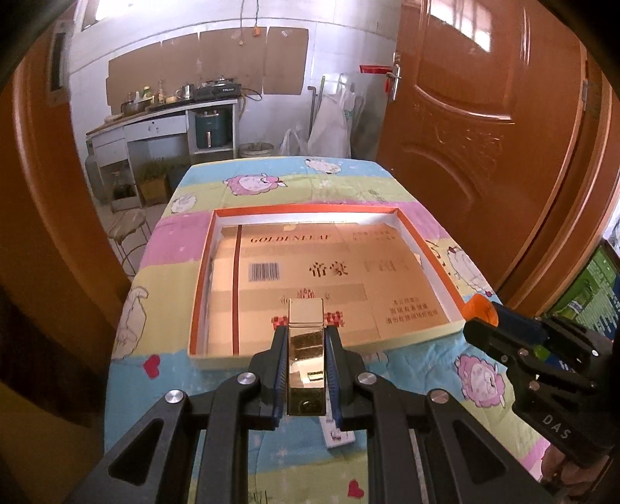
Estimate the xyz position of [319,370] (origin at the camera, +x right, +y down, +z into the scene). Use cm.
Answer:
(0.5, 4.5, 10.0)

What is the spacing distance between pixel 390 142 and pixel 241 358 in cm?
107.6

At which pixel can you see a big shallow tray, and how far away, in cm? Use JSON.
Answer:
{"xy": [202, 287], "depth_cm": 23.9}

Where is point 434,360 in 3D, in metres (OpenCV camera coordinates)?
(0.138, 0.097, 0.220)

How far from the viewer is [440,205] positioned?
714 mm

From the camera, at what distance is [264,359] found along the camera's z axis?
92 millimetres

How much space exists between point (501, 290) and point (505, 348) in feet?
2.050

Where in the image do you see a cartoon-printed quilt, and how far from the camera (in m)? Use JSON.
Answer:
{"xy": [248, 186], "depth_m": 0.458}

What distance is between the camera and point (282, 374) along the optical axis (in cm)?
8.7

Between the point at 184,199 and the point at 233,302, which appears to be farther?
the point at 184,199

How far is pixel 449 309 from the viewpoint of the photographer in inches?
10.38

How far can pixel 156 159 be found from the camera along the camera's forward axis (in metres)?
1.524

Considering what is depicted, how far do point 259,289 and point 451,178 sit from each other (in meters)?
0.717

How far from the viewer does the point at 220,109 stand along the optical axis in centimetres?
128.7

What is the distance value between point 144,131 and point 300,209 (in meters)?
1.604

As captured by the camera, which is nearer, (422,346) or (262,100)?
(422,346)

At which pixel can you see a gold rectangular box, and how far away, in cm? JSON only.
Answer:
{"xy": [306, 349], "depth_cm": 10.6}

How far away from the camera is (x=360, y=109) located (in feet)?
4.472

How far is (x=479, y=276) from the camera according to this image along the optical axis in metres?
0.329
